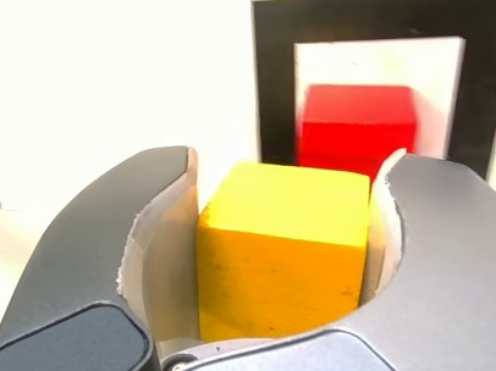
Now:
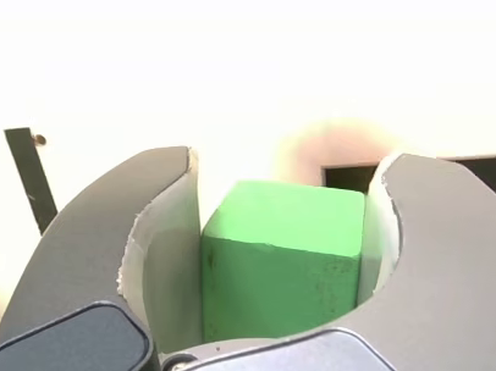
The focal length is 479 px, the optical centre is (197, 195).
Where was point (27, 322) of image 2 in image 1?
on the gripper
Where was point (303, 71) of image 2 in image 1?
out of view
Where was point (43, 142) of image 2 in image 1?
out of view
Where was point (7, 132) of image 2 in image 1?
out of view
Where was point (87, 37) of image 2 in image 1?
out of view
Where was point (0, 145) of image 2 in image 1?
out of view
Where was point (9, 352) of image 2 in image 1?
on the gripper
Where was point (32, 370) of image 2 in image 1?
on the gripper
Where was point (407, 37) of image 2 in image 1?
out of view
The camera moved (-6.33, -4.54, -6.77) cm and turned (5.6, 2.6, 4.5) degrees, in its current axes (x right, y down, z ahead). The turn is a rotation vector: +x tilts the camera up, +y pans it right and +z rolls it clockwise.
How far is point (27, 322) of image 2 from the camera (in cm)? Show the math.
Same point in image 1: it moves with the camera, so can't triangulate
Depth by eye: about 7.3 cm
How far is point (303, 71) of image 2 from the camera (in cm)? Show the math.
Same point in image 1: out of view, so can't triangulate
Depth by eye: about 24.6 cm
